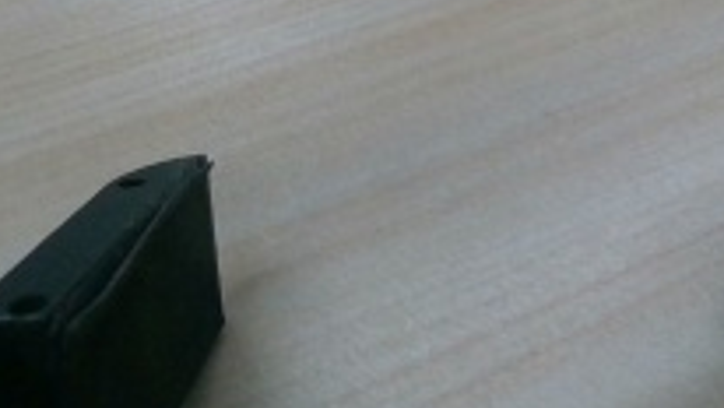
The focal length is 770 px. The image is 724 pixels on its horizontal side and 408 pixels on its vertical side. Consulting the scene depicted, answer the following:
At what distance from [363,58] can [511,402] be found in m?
0.062

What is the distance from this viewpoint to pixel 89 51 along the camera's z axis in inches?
5.30

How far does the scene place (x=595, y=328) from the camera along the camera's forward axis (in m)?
0.102

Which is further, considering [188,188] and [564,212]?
[564,212]

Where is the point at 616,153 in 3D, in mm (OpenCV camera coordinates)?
(40, -8, 115)

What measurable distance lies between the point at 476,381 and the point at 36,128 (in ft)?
0.263

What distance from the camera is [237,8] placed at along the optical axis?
13.7cm

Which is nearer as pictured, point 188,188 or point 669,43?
point 188,188

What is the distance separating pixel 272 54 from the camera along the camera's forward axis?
0.131 m

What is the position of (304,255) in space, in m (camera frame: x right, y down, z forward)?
(-0.008, 0.007, 0.112)

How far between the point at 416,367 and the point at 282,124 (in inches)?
1.76

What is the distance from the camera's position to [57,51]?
5.33 inches

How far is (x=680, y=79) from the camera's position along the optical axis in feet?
0.396

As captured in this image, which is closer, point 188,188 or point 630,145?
point 188,188

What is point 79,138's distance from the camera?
0.412ft

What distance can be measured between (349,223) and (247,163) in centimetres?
1.9

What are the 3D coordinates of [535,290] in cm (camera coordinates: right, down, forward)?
(2.4, 1.2, 10.5)

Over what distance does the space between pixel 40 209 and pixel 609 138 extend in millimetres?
87

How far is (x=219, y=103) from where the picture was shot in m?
0.127

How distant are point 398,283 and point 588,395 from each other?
0.029 metres

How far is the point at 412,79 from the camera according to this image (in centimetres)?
12.6
